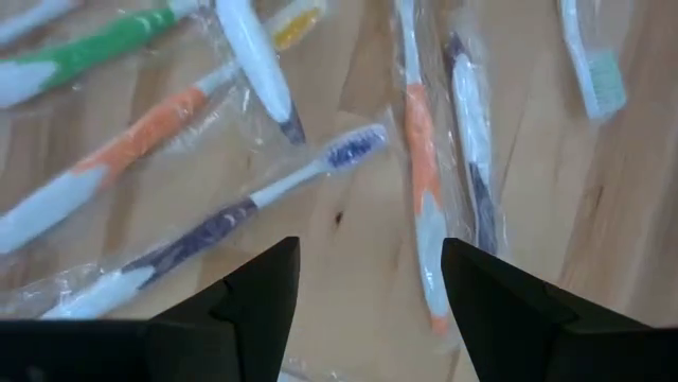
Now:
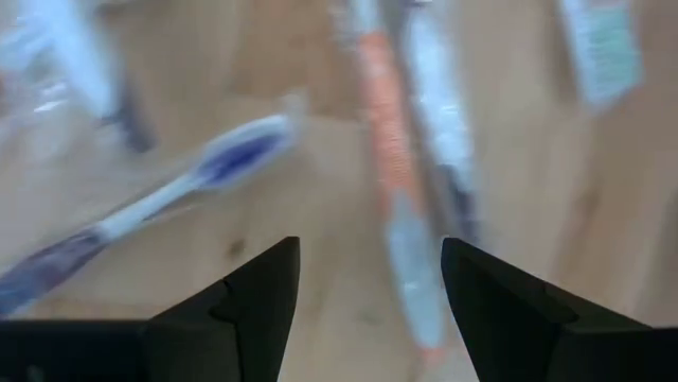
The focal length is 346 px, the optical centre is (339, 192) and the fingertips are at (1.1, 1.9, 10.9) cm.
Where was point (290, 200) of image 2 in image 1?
[380, 184]
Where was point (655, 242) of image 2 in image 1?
[652, 228]
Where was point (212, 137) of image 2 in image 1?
[334, 136]
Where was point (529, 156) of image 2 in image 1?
[545, 159]
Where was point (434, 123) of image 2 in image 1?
[466, 139]
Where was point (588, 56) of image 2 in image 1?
[590, 84]
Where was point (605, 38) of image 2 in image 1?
[601, 72]
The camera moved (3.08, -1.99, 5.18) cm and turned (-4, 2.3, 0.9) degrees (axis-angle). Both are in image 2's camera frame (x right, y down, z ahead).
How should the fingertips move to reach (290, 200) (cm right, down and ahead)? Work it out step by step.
In image 1: (380, 184)
Lens distortion: small
Corrected for the turn = (380, 184) rotated by (4, -2.3, -0.9) degrees = (366, 159)
Shift in x = 366 - 290 = 76 px
Pixels from centre = 366 - 339 = 27 px
Depth = (focal length · move right - pixels from centre · move ahead) / shift = (346 · 3.08 - 27 · 5.18) / 76 = (1065.68 - 139.86) / 76 = 925.82 / 76 = 12.2 cm
Right of the camera = (x - centre x) · depth / focal length = (290 - 339) · 12.2 / 346 = -1.7 cm
Down from the camera = (y - centre y) · depth / focal length = (200 - 192) · 12.2 / 346 = 0.3 cm
Offset = (right, down, depth) - fingertips = (-1.7, 0.3, 12.2) - (1.1, 1.9, 10.9) = (-2.8, -1.6, 1.3) cm
Between the fingers? no
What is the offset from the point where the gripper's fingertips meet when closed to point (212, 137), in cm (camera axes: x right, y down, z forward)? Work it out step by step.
In image 1: (334, 136)
Lens distortion: small
Corrected for the turn = (334, 136) rotated by (4, -2.3, -0.9) degrees = (319, 111)
Shift in x = 319 - 212 = 107 px
Pixels from centre = 319 - 339 = -20 px
Depth = (focal length · move right - pixels from centre · move ahead) / shift = (346 · 3.08 - (-20) · 5.18) / 107 = (1065.68 - (-103.6)) / 107 = 1169.28 / 107 = 10.9 cm
Right of the camera = (x - centre x) · depth / focal length = (212 - 339) · 10.9 / 346 = -4.0 cm
Down from the camera = (y - centre y) · depth / focal length = (137 - 192) · 10.9 / 346 = -1.7 cm
Offset = (right, down, depth) - fingertips = (-4.0, -1.7, 10.9) - (1.1, 1.9, 10.9) = (-5.1, -3.6, 0.0) cm
Between the fingers? no
